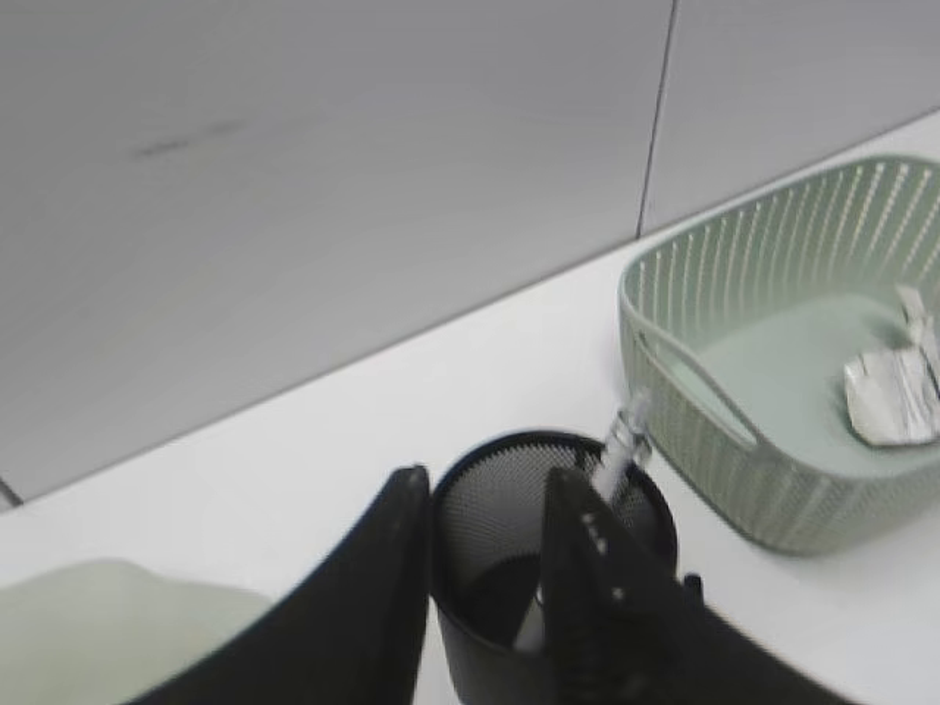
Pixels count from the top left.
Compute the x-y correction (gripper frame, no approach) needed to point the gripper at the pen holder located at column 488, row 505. The gripper should go 0.1 in right and 3.2 in down.
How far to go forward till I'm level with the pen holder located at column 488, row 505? Looks like 4.9 in.
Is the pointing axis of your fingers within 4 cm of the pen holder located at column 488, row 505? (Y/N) N
